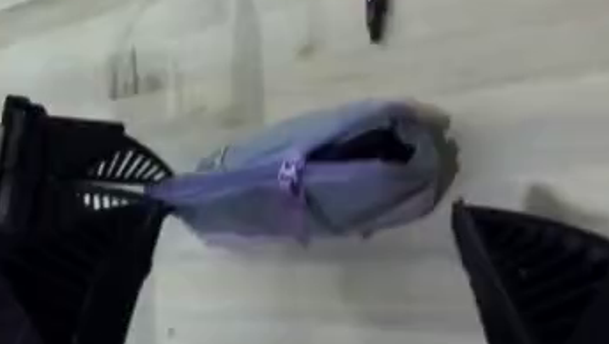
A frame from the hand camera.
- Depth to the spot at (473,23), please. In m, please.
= 0.424
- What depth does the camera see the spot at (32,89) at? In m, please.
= 0.727
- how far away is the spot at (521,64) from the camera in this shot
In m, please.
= 0.405
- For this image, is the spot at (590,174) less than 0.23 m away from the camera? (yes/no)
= no
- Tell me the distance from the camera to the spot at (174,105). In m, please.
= 0.589
